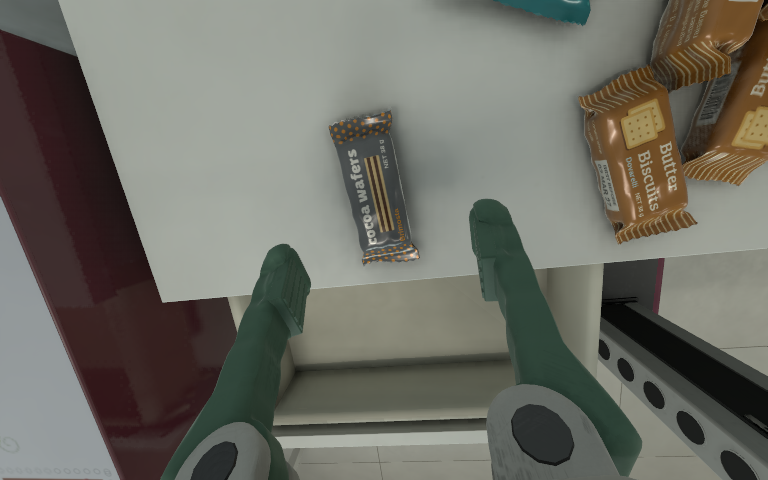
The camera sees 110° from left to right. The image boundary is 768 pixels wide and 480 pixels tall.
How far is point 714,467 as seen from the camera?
0.493m

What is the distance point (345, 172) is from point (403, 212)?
0.051m

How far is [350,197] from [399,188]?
37 mm

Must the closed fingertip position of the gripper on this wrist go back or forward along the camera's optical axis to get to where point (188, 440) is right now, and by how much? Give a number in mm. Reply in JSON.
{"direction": "back", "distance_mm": 71}

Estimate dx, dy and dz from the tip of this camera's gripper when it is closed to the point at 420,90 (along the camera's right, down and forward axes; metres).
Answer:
(0.027, -0.116, 0.066)

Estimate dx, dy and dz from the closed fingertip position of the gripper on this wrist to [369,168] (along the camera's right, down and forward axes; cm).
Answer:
(-1.0, -5.5, 5.6)

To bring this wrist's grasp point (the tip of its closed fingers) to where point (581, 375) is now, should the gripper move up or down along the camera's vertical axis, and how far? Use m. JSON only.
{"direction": "down", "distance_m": 0.024}

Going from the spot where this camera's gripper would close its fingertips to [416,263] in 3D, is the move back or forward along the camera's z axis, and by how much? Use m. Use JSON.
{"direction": "forward", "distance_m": 0.099}

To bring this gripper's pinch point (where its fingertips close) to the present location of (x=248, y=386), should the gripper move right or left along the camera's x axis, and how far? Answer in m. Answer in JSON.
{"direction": "left", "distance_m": 0.038}

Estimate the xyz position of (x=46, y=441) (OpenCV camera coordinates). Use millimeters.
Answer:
(-309, 185, 248)

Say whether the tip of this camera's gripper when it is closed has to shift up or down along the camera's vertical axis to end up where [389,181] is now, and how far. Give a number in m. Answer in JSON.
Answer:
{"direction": "up", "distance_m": 0.046}

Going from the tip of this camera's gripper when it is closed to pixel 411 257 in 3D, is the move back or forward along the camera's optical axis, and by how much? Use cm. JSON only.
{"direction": "forward", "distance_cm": 8.3}

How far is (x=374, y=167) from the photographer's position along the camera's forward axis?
7.55 inches

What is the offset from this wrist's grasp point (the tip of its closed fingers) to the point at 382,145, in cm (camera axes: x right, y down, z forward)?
(-0.1, -7.0, 5.3)

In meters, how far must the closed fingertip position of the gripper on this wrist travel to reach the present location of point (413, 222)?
0.096

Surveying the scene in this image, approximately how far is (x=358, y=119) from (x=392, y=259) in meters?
0.109

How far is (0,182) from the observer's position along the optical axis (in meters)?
0.191

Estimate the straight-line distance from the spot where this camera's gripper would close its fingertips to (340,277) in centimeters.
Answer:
11.8

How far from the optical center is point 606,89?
181mm

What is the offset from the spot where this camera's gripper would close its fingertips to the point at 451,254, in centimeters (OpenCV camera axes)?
(5.7, 0.8, 9.5)
